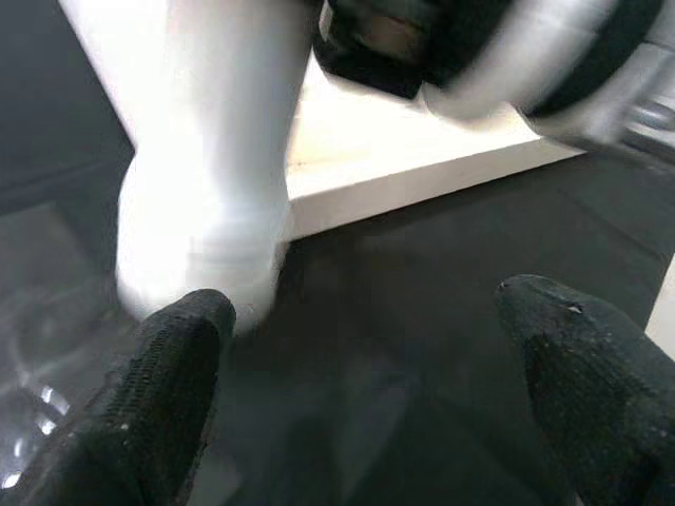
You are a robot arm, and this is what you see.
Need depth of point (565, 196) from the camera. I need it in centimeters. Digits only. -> 30.3
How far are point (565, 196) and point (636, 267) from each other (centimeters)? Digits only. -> 6.5
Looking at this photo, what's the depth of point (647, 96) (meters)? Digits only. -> 0.095
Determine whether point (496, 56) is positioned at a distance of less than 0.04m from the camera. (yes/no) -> No.
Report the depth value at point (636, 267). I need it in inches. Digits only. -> 10.9
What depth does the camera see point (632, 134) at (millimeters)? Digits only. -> 102
